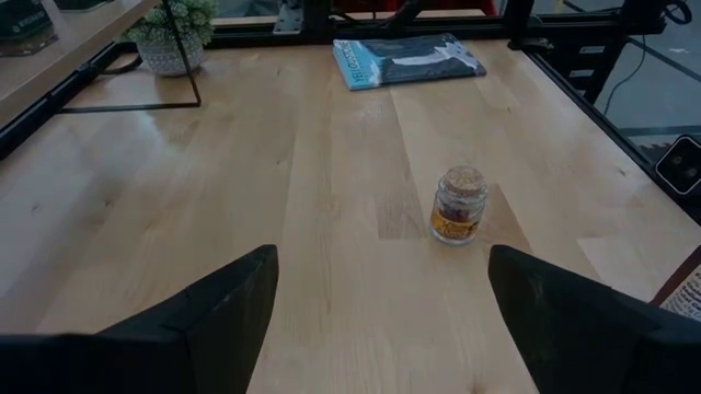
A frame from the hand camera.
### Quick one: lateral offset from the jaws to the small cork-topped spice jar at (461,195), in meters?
With respect to the gripper tips, the lateral displacement of the small cork-topped spice jar at (461,195) is 0.072 meters right.

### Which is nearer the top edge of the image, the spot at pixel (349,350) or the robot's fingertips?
The robot's fingertips are closer to the top edge than the spot at pixel (349,350).

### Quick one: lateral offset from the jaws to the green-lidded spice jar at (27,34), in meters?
With respect to the gripper tips, the lateral displacement of the green-lidded spice jar at (27,34) is 0.243 meters left.

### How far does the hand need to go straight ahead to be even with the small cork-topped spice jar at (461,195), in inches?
Looking down the gripper's axis, the fingertips are behind the small cork-topped spice jar at (461,195) by 6.3 inches.

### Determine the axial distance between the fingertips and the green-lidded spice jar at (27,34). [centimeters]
The gripper's remaining advance to be level with the green-lidded spice jar at (27,34) is 18.0 centimeters.

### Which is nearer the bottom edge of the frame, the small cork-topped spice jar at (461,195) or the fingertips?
The fingertips are nearer the bottom of the frame than the small cork-topped spice jar at (461,195).

